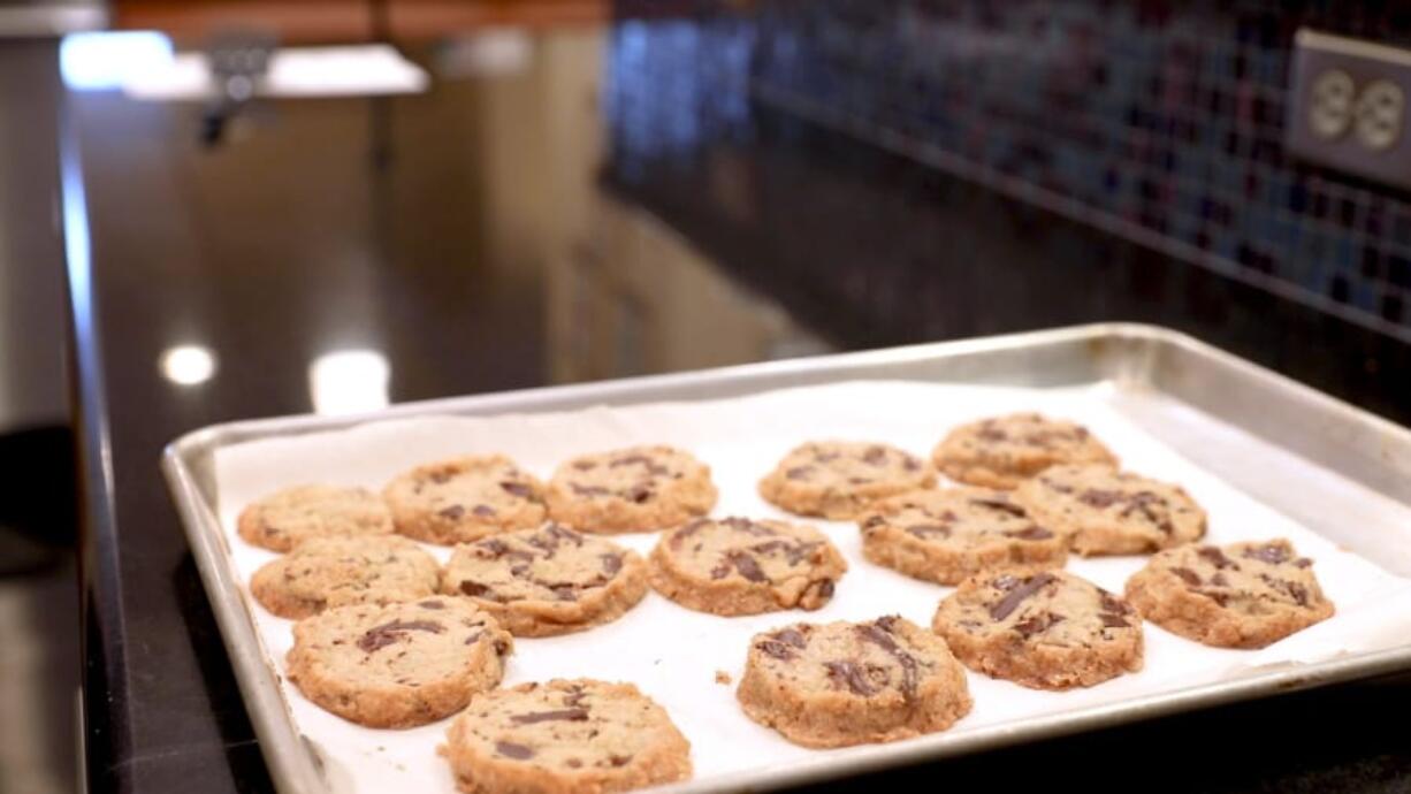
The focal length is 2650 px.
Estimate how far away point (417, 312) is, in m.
1.208
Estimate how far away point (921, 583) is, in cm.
90.6
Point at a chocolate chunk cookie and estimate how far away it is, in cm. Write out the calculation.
Pixel: (853, 681)
Edges: (740, 681), (966, 685)
Apparent span = √((966 - 740)² + (685 - 681)²) = 226 px
Real span ≈ 6.7 cm
Depth = focal length · real span / apparent span = 2650 · 6.7 / 226 = 78.6 cm
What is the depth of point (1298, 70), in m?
1.158
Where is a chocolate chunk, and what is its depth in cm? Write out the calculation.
Pixel: (395, 633)
Edges: (357, 642), (444, 626)
Apparent span = √((444 - 357)² + (642 - 626)²) = 88 px
Real span ≈ 2.7 cm
Depth = focal length · real span / apparent span = 2650 · 2.7 / 88 = 81.3 cm
